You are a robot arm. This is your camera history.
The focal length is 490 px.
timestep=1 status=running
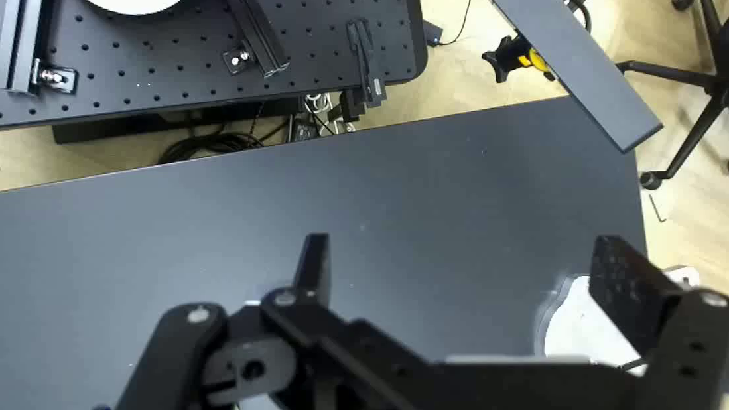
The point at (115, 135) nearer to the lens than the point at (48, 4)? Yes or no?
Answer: no
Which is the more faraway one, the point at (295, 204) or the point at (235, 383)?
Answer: point at (295, 204)
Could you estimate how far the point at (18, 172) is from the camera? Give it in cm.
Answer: 123.6
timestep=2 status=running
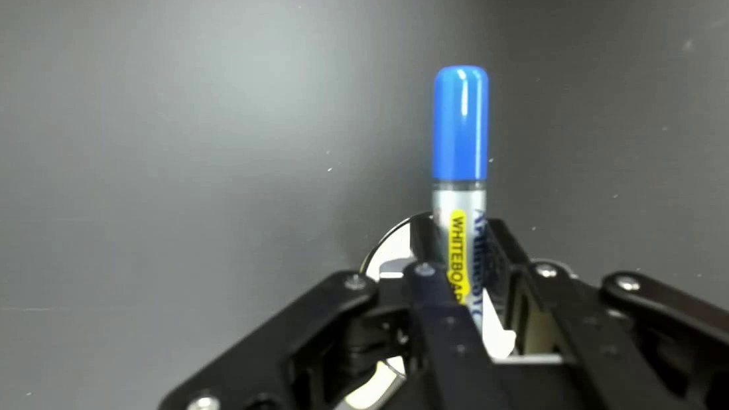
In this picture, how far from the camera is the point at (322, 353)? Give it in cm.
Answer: 10.5
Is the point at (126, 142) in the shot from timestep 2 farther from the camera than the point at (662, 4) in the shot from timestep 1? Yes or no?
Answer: no
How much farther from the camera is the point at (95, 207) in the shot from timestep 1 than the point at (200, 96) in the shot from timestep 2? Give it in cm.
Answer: 18.2
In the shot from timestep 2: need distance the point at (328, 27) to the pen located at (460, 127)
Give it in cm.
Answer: 24.0
